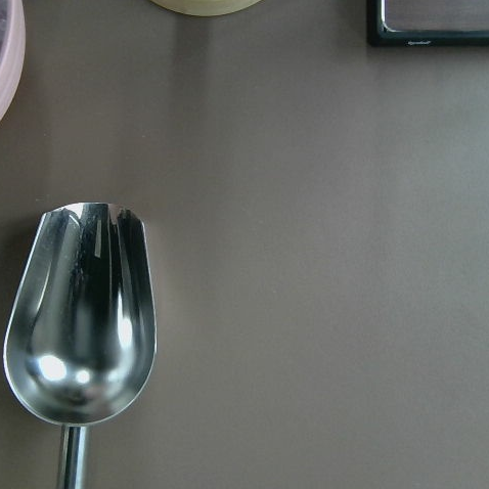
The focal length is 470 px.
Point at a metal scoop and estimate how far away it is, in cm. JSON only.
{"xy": [80, 343], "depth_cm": 32.0}
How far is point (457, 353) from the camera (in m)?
0.353
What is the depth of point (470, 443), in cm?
35.4
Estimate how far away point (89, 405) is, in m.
0.311
